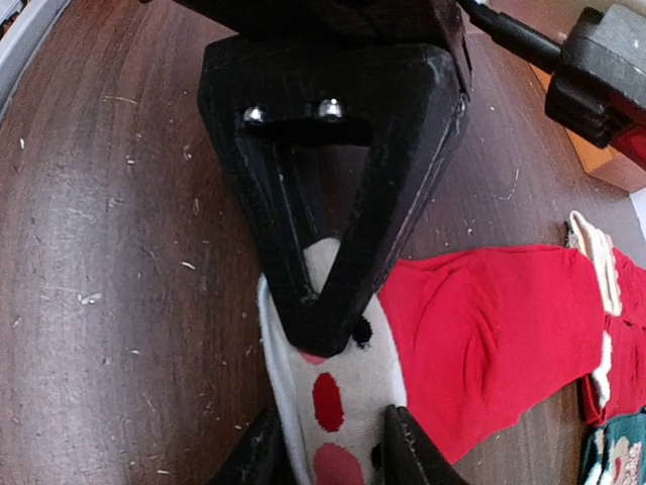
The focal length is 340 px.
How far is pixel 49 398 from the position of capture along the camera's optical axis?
6.8 centimetres

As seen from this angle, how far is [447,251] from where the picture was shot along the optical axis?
154 mm

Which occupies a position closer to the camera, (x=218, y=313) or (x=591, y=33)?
(x=591, y=33)

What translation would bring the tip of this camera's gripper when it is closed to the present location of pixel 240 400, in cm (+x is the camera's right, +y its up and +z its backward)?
(-2.8, 0.6, -0.2)

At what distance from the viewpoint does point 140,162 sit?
105 millimetres

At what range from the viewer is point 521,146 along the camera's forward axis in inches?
9.29

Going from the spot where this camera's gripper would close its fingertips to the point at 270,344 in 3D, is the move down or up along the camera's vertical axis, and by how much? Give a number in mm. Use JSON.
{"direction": "up", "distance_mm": 26}

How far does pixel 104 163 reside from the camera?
0.099m

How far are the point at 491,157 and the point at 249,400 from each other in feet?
0.653

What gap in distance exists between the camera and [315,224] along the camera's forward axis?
9.7cm

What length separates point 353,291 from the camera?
0.262ft

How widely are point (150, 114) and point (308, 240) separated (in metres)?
0.081

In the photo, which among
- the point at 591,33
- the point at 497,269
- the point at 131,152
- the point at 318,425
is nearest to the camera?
the point at 591,33

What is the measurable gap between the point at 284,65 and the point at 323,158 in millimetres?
73

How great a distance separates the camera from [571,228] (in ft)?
0.709

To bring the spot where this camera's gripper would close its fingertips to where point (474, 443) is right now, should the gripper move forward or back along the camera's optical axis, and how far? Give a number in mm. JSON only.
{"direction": "forward", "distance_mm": 23}

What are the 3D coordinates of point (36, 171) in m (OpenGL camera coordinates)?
(-0.099, 0.023, -0.086)

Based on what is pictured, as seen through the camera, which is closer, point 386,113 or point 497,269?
point 386,113

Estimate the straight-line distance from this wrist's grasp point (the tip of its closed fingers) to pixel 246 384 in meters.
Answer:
0.029

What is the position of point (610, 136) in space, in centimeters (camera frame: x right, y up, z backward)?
(7.0, 2.6, -6.2)

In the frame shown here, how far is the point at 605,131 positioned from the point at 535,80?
1.228 feet

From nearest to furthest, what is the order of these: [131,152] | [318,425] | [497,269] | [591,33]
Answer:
[591,33], [318,425], [131,152], [497,269]

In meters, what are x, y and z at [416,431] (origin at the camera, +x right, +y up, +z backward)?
(0.021, -0.045, -0.069)

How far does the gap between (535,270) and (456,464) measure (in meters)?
0.109

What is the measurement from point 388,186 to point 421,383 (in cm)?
8.0

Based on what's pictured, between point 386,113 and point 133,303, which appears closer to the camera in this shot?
point 386,113

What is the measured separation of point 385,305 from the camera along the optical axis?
11.8 centimetres
